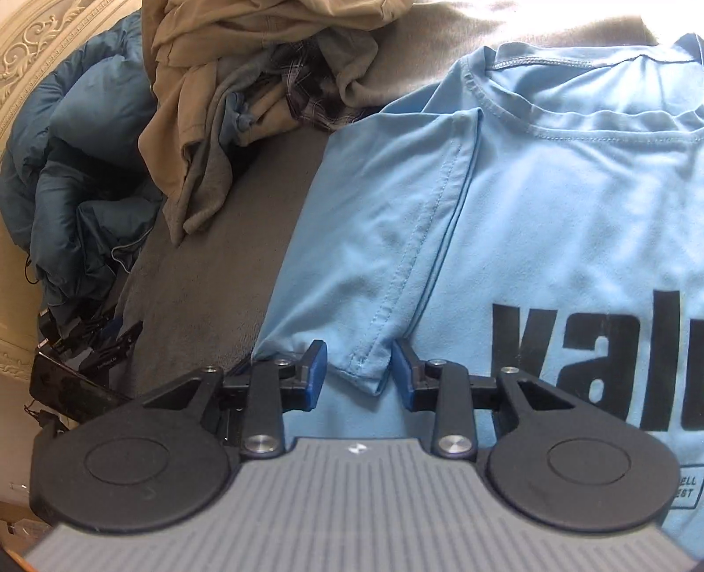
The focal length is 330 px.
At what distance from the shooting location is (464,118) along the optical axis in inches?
7.38

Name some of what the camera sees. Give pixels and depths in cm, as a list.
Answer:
- light blue T-shirt (550, 210): 14.6 cm
- folded-in sleeve (396, 247): 18.9 cm

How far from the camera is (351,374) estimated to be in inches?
6.70

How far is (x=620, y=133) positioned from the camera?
0.126 meters

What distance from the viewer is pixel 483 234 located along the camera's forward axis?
0.542ft

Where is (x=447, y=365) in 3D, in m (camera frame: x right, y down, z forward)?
(0.028, 0.030, 0.099)

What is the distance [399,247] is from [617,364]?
0.132 m

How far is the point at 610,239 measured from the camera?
12.2 cm

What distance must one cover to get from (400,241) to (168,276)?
1.098 feet

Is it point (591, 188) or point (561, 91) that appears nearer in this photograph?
point (591, 188)

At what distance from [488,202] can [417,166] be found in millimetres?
55

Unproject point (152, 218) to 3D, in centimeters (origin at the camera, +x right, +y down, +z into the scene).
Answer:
(-36.7, -9.8, 50.3)

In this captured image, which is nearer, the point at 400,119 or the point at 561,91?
the point at 561,91

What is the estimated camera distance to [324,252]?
21.8 cm

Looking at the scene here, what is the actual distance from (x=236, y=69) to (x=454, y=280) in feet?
1.053

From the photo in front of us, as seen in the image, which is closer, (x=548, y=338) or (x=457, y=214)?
(x=548, y=338)

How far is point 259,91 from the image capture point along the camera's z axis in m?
0.321

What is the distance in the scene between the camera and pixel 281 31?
265 mm
